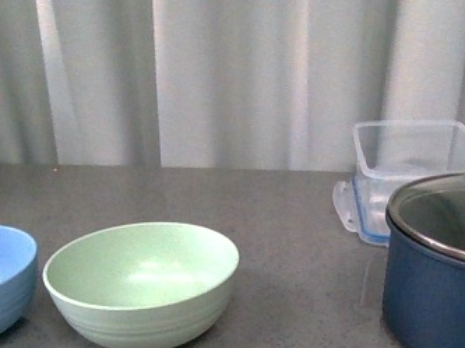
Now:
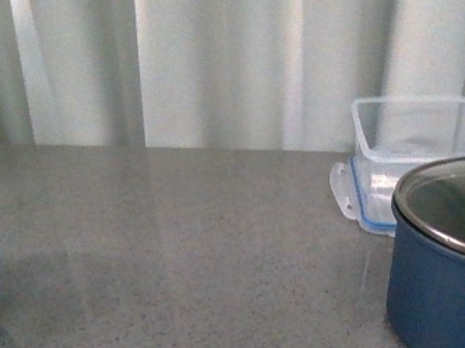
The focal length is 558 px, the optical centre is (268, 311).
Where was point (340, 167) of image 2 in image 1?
[342, 185]
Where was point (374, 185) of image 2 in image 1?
[373, 200]
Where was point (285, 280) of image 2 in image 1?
[291, 285]
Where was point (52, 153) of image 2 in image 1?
[74, 172]
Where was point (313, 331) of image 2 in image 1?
[316, 329]
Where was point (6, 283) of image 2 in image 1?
[38, 286]
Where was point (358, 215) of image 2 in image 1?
[358, 228]
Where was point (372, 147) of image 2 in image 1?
[372, 167]
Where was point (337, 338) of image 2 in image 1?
[337, 335]
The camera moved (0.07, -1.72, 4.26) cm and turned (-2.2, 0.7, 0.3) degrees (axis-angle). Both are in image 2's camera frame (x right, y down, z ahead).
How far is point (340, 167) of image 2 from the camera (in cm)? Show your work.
In image 1: (342, 185)
Lens distortion: small
Corrected for the turn = (342, 185) rotated by (2.2, -0.7, -0.3) degrees = (335, 162)
Parallax in x = 335 − 340 = -5 px, too small to triangulate
Estimated depth ≈ 62.9 cm
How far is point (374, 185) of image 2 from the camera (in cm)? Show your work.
In image 1: (373, 200)
Lens distortion: small
Corrected for the turn = (373, 200) rotated by (2.2, -0.7, -0.3) degrees = (366, 177)
Parallax in x = 366 − 374 = -8 px, too small to triangulate
Estimated depth ≈ 48.6 cm
